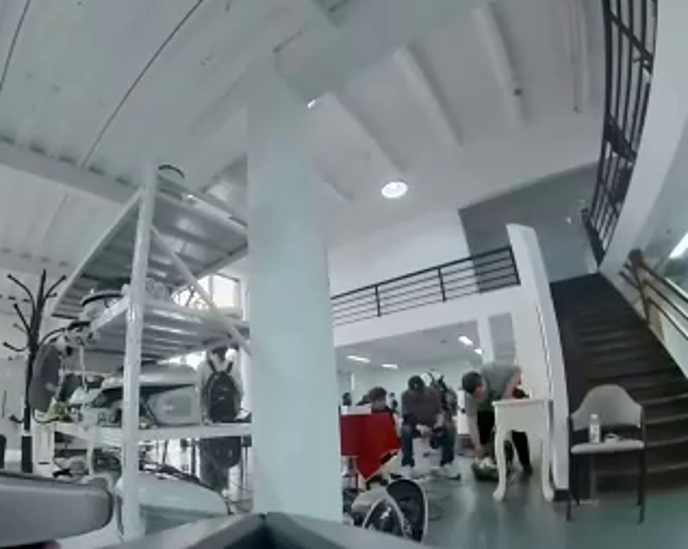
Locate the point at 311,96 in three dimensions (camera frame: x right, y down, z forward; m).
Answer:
(-0.127, -0.866, 1.556)

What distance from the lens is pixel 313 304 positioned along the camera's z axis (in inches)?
44.64

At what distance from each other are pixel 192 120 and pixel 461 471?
363.1 centimetres

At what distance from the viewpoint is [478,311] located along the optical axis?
5339 millimetres

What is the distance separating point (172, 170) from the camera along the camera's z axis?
106.5 cm

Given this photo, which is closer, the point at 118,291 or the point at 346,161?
the point at 118,291

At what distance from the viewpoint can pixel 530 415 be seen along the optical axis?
2.03 metres

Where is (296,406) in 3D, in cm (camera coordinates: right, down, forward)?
(-13.9, 41.0, 95.5)

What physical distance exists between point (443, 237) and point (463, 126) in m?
1.91

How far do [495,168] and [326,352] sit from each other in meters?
5.83

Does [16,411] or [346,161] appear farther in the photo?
[346,161]

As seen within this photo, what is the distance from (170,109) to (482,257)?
508.1 cm

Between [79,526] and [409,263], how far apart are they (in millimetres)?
6362

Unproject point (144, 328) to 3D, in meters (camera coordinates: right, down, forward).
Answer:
(-0.739, 0.182, 1.060)

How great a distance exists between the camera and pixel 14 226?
2.04m

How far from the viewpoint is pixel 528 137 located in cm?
558.4

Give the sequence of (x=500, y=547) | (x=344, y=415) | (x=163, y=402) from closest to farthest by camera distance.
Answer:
(x=163, y=402) < (x=500, y=547) < (x=344, y=415)

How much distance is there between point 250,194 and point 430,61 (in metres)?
4.39

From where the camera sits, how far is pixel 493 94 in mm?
4984

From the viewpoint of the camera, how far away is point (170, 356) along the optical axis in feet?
5.09

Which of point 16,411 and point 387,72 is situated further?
point 387,72

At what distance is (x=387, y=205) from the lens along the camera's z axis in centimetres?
671.4

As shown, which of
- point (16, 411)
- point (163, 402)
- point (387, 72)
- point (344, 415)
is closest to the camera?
point (163, 402)
